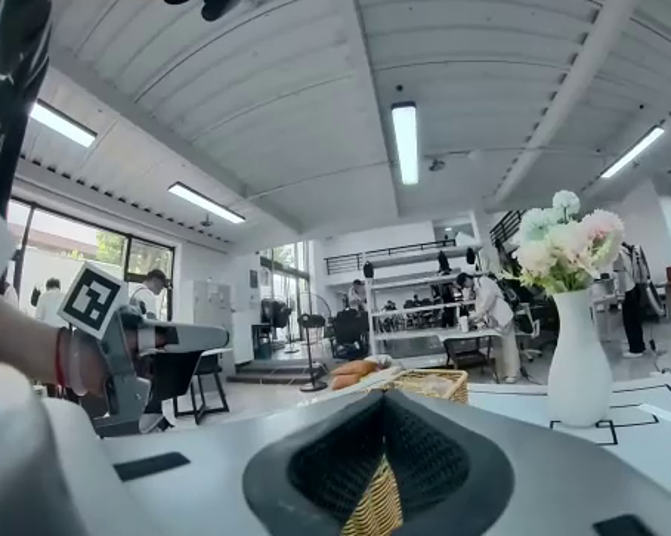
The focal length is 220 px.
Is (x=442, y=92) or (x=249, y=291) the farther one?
(x=249, y=291)

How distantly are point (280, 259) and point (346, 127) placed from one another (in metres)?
3.611

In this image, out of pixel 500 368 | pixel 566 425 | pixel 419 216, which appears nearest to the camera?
pixel 566 425

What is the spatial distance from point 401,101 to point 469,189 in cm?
222.3

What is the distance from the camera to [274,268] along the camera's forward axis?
5.283 metres

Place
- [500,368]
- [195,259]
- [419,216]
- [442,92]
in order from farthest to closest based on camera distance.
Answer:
[195,259]
[419,216]
[500,368]
[442,92]

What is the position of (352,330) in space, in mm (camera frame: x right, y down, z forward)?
(284, 1109, 3882)

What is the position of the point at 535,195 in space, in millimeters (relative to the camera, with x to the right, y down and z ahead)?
(3704, -1477, 3081)

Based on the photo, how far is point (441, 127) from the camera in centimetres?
209.8

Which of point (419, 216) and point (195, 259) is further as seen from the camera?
point (195, 259)

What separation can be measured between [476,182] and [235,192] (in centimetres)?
363.6

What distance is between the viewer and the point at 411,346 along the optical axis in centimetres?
376.7

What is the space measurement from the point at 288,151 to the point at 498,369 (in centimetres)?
362.0

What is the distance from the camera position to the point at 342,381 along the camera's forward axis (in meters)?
2.552

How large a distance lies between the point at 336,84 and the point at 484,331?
286.3 cm

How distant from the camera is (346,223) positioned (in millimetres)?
4259

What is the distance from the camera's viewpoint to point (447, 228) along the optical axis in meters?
4.629

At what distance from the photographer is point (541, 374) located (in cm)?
174.0

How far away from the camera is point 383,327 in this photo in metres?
3.924

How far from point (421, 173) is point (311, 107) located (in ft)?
5.957

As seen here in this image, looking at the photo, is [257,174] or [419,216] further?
[419,216]

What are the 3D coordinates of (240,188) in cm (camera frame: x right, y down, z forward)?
(-134.8, -110.4, 303.1)

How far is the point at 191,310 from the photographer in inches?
145.58
